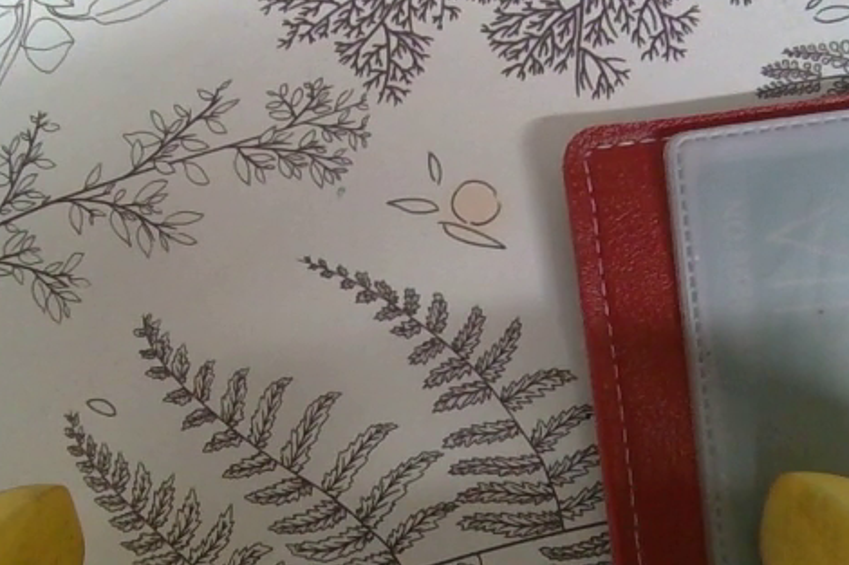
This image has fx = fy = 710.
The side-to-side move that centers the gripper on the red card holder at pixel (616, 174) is 26 mm to the right.
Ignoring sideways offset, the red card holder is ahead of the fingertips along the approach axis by 23 mm.
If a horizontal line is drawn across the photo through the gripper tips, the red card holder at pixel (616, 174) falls above it.
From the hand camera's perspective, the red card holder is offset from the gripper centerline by 40 mm up.
